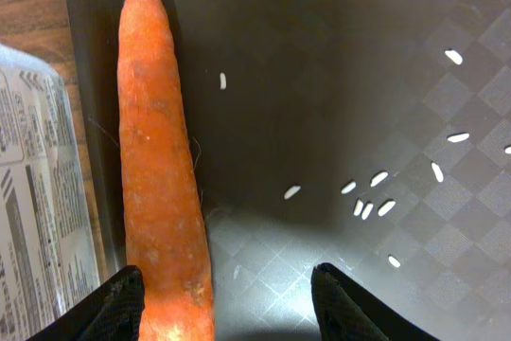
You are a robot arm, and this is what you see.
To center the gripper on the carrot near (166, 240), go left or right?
left

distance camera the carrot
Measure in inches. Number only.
4

